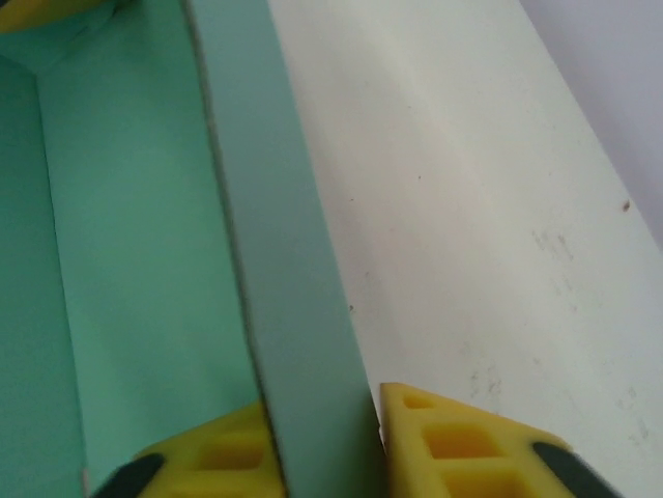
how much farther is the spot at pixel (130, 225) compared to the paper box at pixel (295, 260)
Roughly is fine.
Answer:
Approximately 8 centimetres
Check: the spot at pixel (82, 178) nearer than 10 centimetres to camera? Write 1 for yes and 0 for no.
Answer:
0
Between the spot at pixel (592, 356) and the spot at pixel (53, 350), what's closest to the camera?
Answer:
The spot at pixel (53, 350)
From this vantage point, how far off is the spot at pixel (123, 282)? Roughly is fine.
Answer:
Approximately 15 centimetres
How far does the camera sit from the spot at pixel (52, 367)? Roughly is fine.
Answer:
Approximately 14 centimetres
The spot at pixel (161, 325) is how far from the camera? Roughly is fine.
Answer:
Approximately 15 centimetres
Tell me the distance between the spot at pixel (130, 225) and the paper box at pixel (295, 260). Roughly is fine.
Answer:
Approximately 11 centimetres
